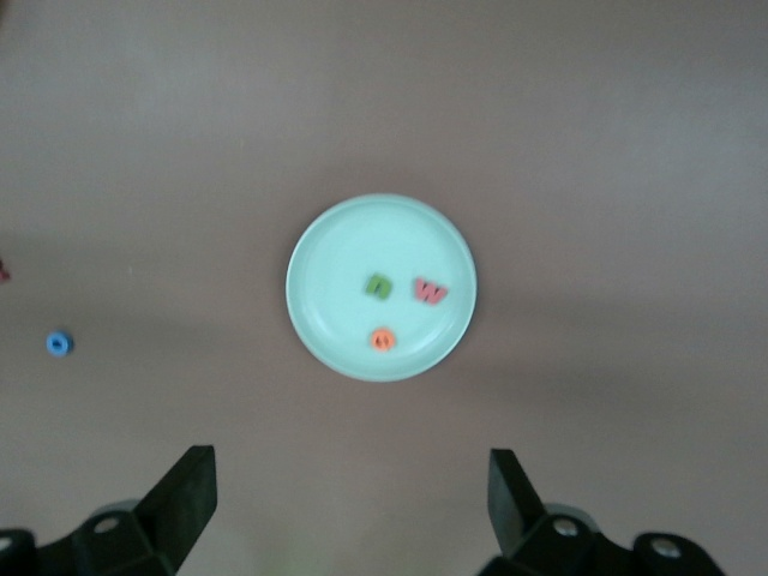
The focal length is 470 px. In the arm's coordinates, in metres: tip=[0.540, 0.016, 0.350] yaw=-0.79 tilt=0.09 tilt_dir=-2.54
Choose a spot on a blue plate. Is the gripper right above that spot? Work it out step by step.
Blue plate: at (382, 279)
Spot straight below the gripper: (378, 278)
Error right in the image ≈ 0.003 m
Error up in the image ≈ 0.000 m
Image right, in the arm's axes = (cos(yaw), sin(yaw)) = (cos(-0.79), sin(-0.79)) = (0.704, -0.710)
Image up, in the arm's axes = (-sin(yaw), cos(yaw)) = (0.710, 0.704)
Move = error right · image right + error up · image up = 0.003 · (0.704, -0.710) + 0.000 · (0.710, 0.704) = (0.002, -0.002) m
Goal = tip + move = (0.540, 0.016) + (0.002, -0.002) = (0.542, 0.014) m
Distance to move = √(0.002² + (-0.002)²) = 0.003 m
Lined up (within 0.02 m)? 0.003 < 0.02, so yes
